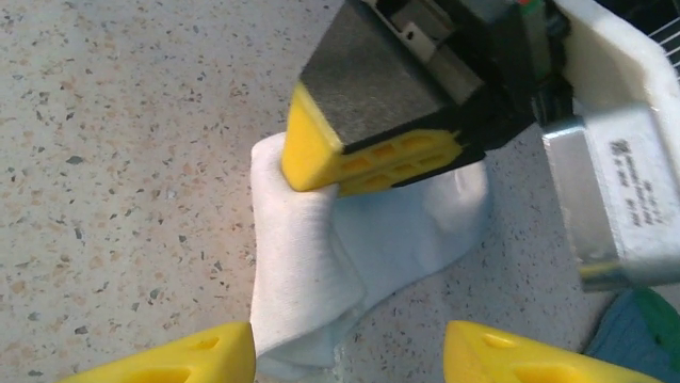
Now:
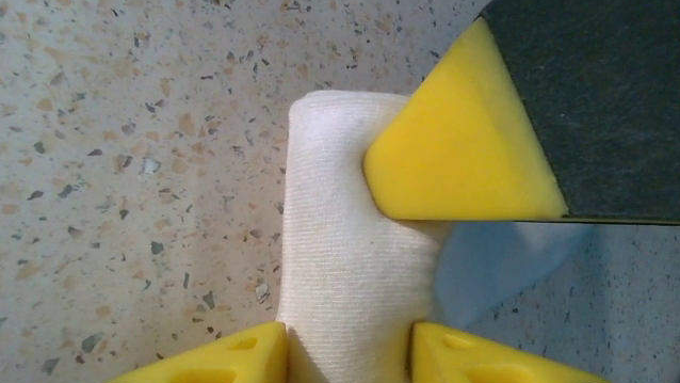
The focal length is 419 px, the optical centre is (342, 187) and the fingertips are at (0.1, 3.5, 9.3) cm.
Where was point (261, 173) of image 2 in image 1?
[236, 190]
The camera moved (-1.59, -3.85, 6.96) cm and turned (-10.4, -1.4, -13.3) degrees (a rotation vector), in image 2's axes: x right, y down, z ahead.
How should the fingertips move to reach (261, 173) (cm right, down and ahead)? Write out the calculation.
Same point in image 1: (236, 190)
Lens distortion: small
Without the rotation = (236, 190) rotated by (10.4, 1.4, 13.3) degrees = (256, 90)
Parallax in y = 90 - 173 = -83 px
Pixels from centre = 90 - 187 = -97 px
Depth = (focal length * move down - pixels from centre * move ahead) / parallax = (419 * (-3.85) - (-97) * 6.96) / (-83) = (-1613.15 - (-675.12)) / (-83) = -938.03 / (-83) = 11.3 cm
Right of the camera = (x - centre x) * depth / focal length = (261 - 342) * 11.3 / 419 = -2.2 cm
Down from the camera = (y - centre y) * depth / focal length = (173 - 187) * 11.3 / 419 = -0.4 cm
From the fingertips = (right, down, depth) - fingertips = (-2.2, -0.4, 11.3) - (0.1, 3.5, 9.3) = (-2.3, -3.9, 2.0) cm
Between the fingers? no
